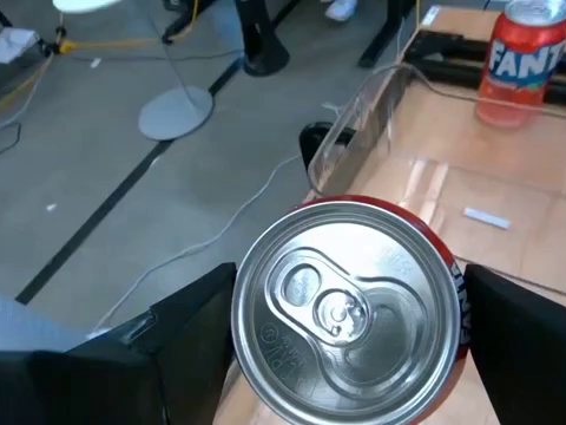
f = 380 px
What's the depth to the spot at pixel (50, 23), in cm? Maybe 292.1cm.
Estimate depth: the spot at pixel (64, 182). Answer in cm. The spot at pixel (64, 182) sits about 187.0cm away.
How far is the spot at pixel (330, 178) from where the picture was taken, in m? About 0.335m from the camera.
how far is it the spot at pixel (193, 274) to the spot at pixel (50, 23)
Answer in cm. Somewhere around 263.6cm.
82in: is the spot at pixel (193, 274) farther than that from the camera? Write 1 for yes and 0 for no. 0
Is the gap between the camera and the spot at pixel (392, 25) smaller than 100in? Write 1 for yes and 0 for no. 1
